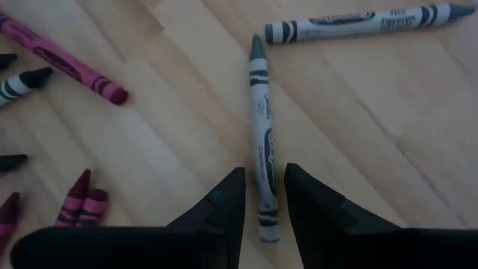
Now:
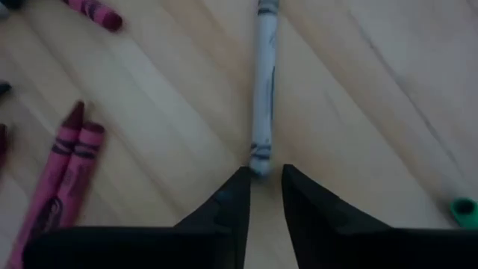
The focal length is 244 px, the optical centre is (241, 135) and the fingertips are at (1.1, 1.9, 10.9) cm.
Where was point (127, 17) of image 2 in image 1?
[132, 91]
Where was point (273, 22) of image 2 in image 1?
[266, 90]
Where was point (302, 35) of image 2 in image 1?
[295, 101]
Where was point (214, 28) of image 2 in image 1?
[211, 97]
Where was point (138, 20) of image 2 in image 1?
[142, 93]
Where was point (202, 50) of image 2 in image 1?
[200, 118]
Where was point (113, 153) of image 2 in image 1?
[115, 218]
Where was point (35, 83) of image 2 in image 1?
[48, 153]
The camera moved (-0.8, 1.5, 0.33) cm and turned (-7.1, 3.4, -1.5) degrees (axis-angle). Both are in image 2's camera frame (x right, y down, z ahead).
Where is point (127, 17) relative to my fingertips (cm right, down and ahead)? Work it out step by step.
In image 1: (132, 91)
Lens distortion: small
Corrected for the turn = (132, 91) rotated by (7.1, -3.4, 1.5) degrees = (112, 54)
Disparity in y = 54 - 17 = 37 px
Pixels from centre = 54 - 135 = -81 px
Depth = (focal length × move down - pixels from centre × move ahead) / disparity = (244 × 1.5 - (-81) × 0.33) / 37 = (366 - (-26.73)) / 37 = 392.73 / 37 = 10.6 cm
Right of the camera = (x - centre x) × depth / focal length = (127 - 241) × 10.6 / 244 = -5.0 cm
Down from the camera = (y - centre y) × depth / focal length = (17 - 135) × 10.6 / 244 = -5.1 cm
Offset = (right, down, depth) - fingertips = (-5.0, -5.1, 10.6) - (1.1, 1.9, 10.9) = (-6.1, -7.0, -0.3) cm
Would the fingertips close on that exact spot? no
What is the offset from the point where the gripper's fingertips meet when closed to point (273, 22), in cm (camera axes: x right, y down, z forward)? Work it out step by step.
In image 1: (266, 90)
Lens distortion: small
Corrected for the turn = (266, 90) rotated by (7.1, -3.4, 1.5) degrees = (254, 59)
Disparity in y = 59 - 22 = 37 px
Pixels from centre = 59 - 135 = -76 px
Depth = (focal length × move down - pixels from centre × move ahead) / disparity = (244 × 1.5 - (-76) × 0.33) / 37 = (366 - (-25.08)) / 37 = 391.08 / 37 = 10.6 cm
Right of the camera = (x - centre x) × depth / focal length = (273 - 241) × 10.6 / 244 = 1.4 cm
Down from the camera = (y - centre y) × depth / focal length = (22 - 135) × 10.6 / 244 = -4.9 cm
Offset = (right, down, depth) - fingertips = (1.4, -4.9, 10.6) - (1.1, 1.9, 10.9) = (0.3, -6.8, -0.3) cm
Would the fingertips close on that exact spot? no
